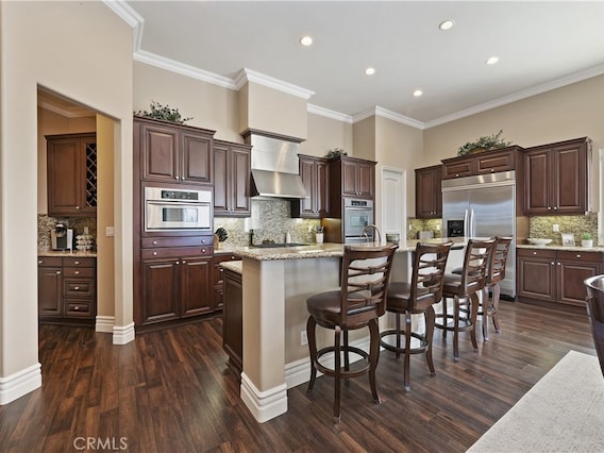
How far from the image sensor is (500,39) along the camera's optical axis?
11.8 feet

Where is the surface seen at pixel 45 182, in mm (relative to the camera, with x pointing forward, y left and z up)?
(4380, 3739, 644)

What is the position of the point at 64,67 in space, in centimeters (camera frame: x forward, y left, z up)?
(272, 215, 145)

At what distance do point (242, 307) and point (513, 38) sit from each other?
4620 millimetres

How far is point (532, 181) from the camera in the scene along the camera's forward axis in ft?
15.2

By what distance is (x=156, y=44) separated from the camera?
12.8ft

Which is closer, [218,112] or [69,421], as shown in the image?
[69,421]

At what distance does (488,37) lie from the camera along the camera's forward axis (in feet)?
11.7

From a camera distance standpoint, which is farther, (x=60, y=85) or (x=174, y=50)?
(x=174, y=50)

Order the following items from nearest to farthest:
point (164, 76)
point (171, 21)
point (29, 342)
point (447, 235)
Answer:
1. point (29, 342)
2. point (171, 21)
3. point (164, 76)
4. point (447, 235)

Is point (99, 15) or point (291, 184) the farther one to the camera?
point (291, 184)

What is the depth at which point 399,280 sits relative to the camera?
283 cm

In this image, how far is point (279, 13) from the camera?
330 cm

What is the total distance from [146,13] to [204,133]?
1385 mm

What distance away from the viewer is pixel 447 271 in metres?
3.50

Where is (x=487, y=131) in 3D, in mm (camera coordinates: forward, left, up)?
(5563, -3738, 1910)

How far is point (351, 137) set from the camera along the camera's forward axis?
6.52m

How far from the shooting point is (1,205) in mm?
2270

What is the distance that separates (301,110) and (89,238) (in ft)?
12.8

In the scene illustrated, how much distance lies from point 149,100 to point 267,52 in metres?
1.81

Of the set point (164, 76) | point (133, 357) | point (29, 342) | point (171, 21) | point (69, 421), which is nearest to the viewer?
point (69, 421)

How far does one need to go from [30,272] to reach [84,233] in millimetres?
2049

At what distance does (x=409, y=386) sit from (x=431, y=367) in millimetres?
271
